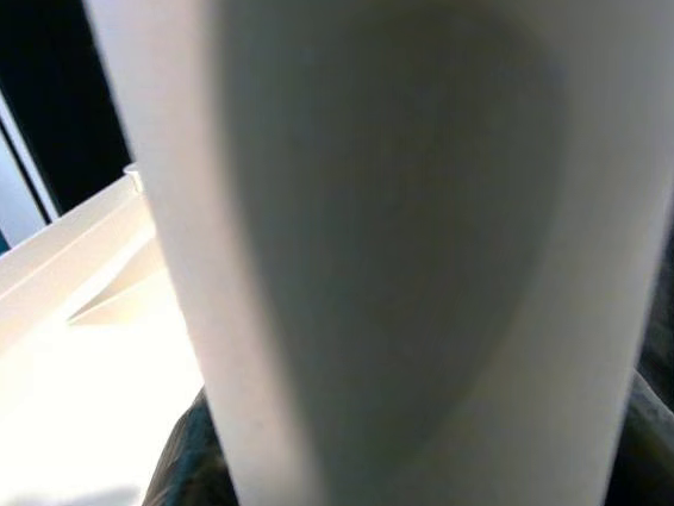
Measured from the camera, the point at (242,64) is 0.041 m away.
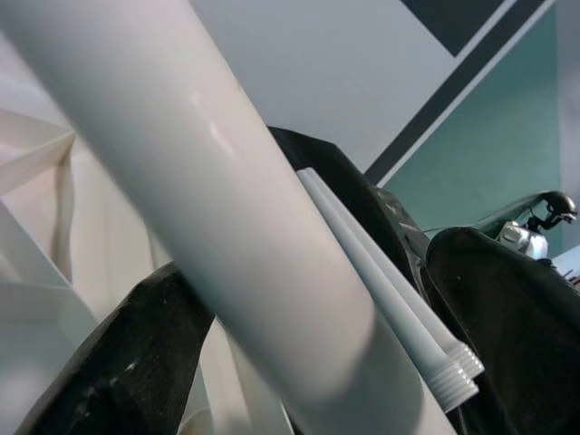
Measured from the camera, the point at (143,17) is 0.062 m away.
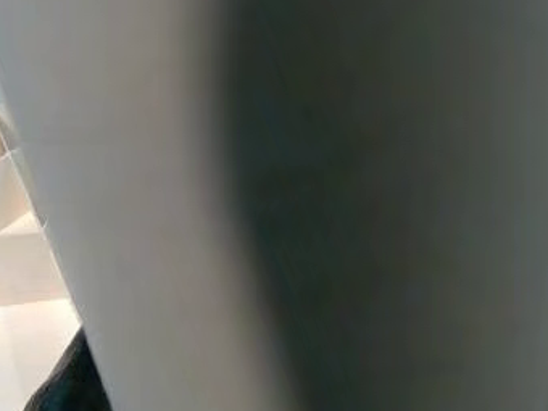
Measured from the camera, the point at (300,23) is 0.044 m away.
